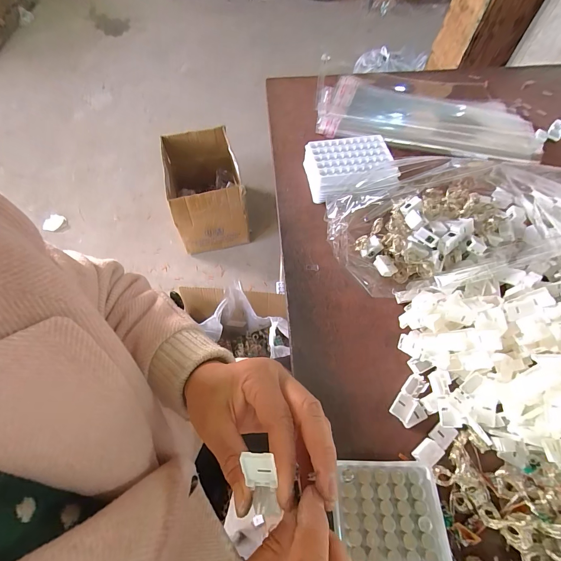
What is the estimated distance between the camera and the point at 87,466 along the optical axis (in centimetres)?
18.9

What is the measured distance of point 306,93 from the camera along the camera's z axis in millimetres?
601

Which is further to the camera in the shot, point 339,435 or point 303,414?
point 339,435

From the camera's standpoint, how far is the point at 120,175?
1.549 m

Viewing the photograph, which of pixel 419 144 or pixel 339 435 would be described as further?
pixel 419 144

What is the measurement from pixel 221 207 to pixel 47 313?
0.960 m

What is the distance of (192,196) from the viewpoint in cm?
105.1

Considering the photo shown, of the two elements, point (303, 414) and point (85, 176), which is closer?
point (303, 414)

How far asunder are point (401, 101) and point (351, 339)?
0.501m

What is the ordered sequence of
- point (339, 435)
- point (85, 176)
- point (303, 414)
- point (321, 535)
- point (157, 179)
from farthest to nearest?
point (85, 176), point (157, 179), point (339, 435), point (303, 414), point (321, 535)

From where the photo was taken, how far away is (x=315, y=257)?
1.429 feet

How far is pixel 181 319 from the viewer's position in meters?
0.311

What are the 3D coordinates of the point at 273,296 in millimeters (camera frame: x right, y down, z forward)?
(-23, 47, 884)

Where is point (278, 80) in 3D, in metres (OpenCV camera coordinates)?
(-0.006, -0.426, 0.653)

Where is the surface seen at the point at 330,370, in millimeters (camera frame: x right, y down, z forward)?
(58, 107, 363)

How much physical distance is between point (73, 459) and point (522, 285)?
1.509ft

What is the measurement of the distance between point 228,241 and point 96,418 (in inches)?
43.74

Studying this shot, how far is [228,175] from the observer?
1.146m

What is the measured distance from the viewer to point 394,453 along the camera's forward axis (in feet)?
1.055

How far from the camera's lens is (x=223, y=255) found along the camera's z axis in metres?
1.291

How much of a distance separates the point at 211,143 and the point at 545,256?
116.8 cm

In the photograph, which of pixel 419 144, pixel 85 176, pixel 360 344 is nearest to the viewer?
pixel 360 344

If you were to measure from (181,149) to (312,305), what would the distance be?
1.172 m
